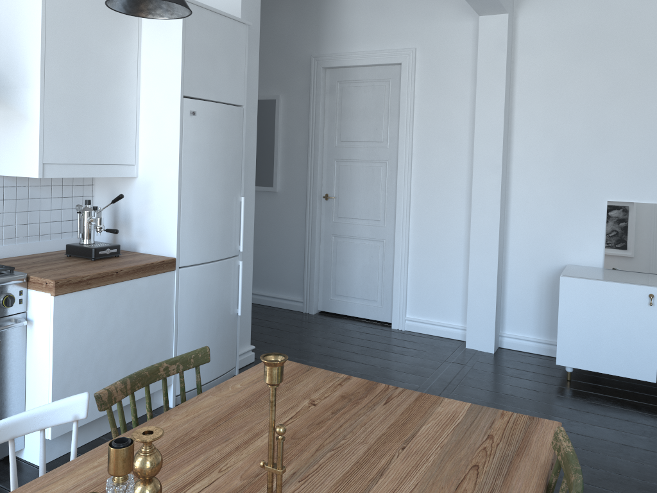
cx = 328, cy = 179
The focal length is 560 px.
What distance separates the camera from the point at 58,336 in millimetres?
2601

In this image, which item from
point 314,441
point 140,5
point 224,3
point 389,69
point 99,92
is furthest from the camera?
point 389,69

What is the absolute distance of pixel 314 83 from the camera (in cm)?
537

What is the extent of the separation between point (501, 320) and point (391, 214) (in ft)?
4.22

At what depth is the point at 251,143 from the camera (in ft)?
13.1

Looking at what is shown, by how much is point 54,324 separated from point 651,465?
2.98m

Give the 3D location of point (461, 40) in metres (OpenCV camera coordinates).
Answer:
(1.12, -1.16, 4.73)

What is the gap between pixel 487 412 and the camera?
172 cm

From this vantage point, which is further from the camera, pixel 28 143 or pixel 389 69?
pixel 389 69

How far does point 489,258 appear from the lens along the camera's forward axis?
444cm

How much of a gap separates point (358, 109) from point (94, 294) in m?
3.10

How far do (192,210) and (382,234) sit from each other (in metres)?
2.24

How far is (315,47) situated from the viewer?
5390mm

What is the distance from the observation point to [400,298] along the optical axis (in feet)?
16.4

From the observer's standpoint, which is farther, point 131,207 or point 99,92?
point 131,207

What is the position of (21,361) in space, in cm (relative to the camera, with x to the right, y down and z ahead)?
(-143, 85, 264)

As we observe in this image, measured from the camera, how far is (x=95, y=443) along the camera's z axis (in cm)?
285

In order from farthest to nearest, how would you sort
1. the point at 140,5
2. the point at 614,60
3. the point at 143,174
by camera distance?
the point at 614,60 > the point at 143,174 > the point at 140,5

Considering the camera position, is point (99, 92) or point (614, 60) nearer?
point (99, 92)

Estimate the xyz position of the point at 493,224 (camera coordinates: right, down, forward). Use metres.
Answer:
(1.30, 0.35, 4.43)

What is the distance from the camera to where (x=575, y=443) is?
3017mm

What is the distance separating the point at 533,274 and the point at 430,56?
1994 millimetres

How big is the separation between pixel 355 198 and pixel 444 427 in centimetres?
369
